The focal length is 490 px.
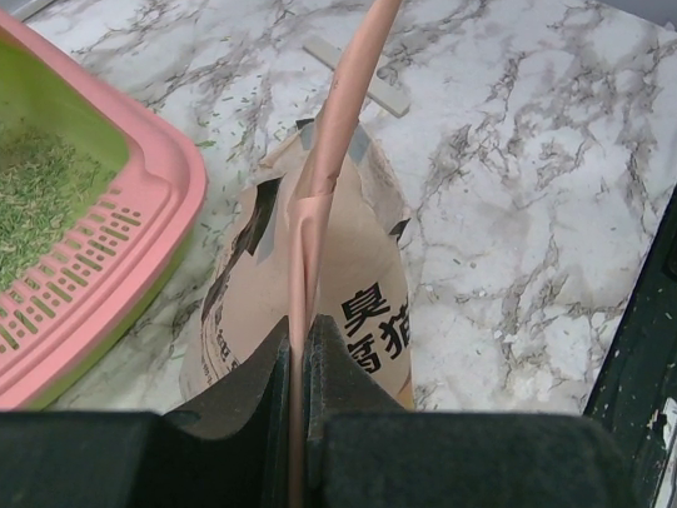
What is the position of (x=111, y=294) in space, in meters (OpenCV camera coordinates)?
(-0.148, 0.027, 0.316)

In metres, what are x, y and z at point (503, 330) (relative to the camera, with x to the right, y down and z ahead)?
(0.138, 0.064, 0.411)

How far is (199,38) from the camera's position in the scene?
56.6 centimetres

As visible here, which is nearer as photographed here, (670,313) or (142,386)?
(142,386)

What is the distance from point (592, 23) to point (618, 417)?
1.598 feet

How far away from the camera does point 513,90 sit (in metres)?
0.551

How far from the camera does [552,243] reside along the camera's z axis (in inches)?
17.93

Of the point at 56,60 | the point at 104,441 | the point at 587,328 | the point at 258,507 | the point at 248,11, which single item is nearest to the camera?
the point at 104,441

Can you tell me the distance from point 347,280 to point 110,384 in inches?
10.66

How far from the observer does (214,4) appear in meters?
0.598

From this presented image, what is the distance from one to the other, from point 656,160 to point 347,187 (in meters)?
0.474

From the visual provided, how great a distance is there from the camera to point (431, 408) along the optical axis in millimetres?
376

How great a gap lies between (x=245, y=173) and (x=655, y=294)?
38.9 centimetres

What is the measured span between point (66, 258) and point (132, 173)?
7.6 centimetres

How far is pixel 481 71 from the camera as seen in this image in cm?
56.3

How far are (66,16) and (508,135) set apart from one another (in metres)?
0.527

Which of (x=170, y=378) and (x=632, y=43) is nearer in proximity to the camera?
(x=170, y=378)

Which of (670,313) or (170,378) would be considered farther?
(670,313)

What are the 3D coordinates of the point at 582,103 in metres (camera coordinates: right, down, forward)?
(0.270, -0.167, 0.548)

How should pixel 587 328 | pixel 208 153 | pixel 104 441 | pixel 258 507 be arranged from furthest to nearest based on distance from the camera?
pixel 208 153 > pixel 587 328 > pixel 258 507 > pixel 104 441

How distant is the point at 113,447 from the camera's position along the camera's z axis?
3.1 cm

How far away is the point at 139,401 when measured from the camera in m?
0.365

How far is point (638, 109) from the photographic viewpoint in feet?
1.794
